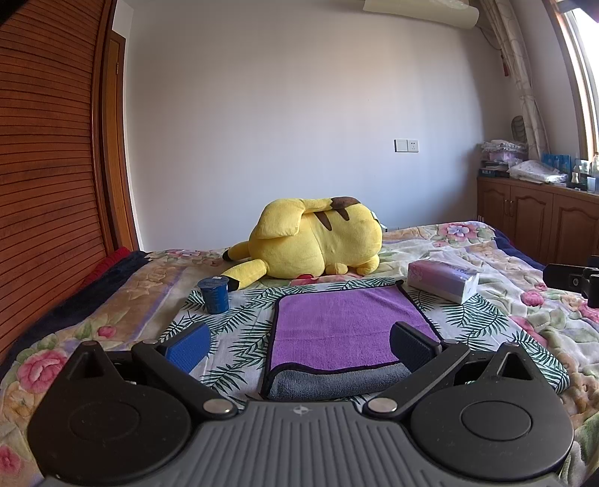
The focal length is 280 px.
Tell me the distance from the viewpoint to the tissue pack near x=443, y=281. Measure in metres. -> approx. 0.512 m
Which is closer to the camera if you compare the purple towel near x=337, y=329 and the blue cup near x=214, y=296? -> the purple towel
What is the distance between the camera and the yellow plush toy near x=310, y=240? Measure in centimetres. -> approx. 71.9 cm
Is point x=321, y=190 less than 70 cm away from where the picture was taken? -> no
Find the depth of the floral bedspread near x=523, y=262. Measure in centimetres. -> approx. 67.4 cm
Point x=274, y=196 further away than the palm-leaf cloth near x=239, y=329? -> yes
